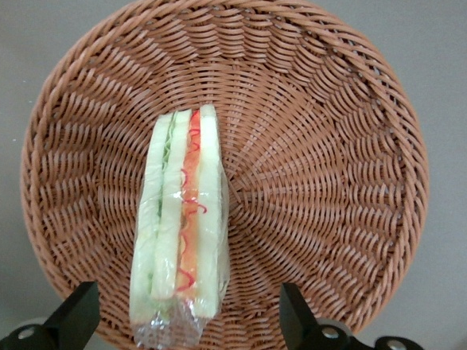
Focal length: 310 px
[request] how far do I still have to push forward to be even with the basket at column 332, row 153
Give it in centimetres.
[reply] About 9.8 centimetres.
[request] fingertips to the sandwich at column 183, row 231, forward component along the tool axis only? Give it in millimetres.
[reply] About 18 millimetres.
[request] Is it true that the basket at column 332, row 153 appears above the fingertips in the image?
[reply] Yes.
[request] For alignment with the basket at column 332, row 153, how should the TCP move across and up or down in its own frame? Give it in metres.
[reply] Right by 0.109 metres / up by 0.066 metres.
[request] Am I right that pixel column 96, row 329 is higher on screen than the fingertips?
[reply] No.
